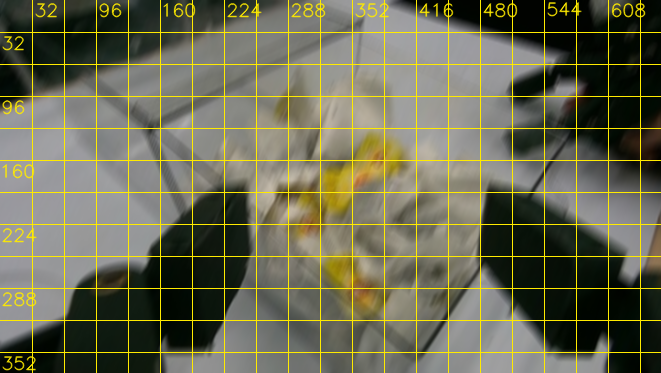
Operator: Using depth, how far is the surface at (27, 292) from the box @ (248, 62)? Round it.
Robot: Best guess: 14 centimeters.
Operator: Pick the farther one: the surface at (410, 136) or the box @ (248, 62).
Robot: Farther: the surface at (410, 136)
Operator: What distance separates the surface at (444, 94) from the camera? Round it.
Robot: The camera is 21 centimeters from the surface at (444, 94).
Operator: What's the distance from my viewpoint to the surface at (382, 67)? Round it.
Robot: Looks like 23 centimeters.
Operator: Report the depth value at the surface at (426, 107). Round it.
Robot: 22 centimeters.
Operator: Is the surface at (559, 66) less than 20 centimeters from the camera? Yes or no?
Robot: no
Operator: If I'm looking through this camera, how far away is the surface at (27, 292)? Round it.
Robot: 13 centimeters, roughly.
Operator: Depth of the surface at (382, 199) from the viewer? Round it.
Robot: Looks like 18 centimeters.
